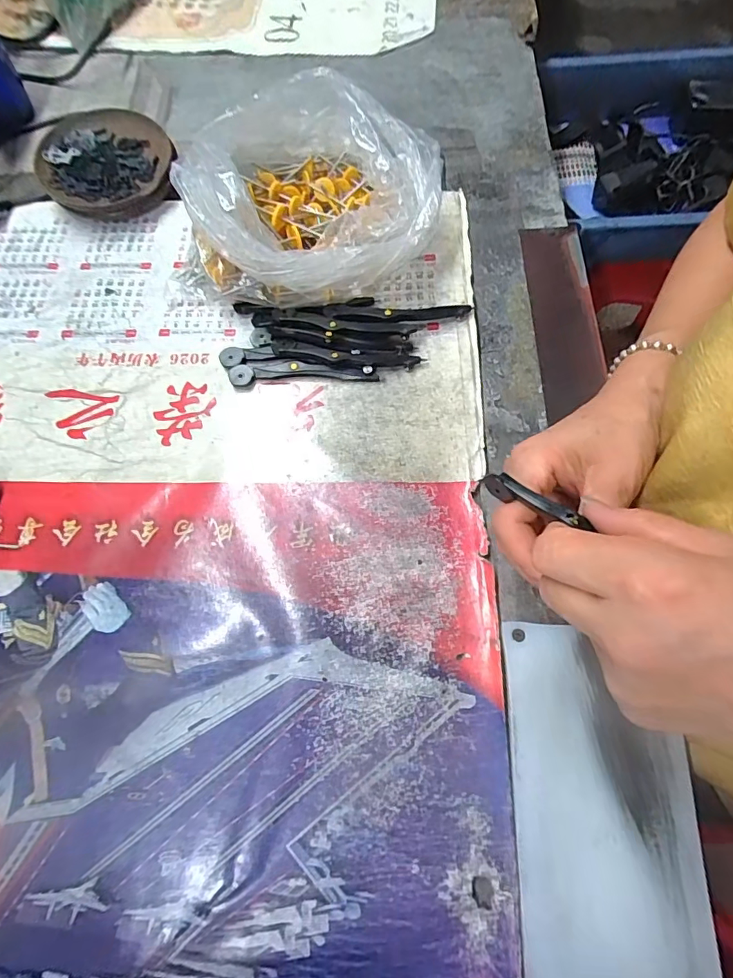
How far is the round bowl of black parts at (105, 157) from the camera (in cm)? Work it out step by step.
Edges: (33, 159), (176, 159)
Actual span ~ 13.2 cm
Span in pixels = 176 - 33 = 143 px
Focal length ~ 480 px
Distance = focal length * actual span / span in pixels = 480 * 13.2 / 143 = 44.3 cm
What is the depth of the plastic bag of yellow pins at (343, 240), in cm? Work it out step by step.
Edges: (171, 182), (442, 182)
Actual span ~ 21.3 cm
Span in pixels = 442 - 171 = 271 px
Distance = focal length * actual span / span in pixels = 480 * 21.3 / 271 = 37.7 cm
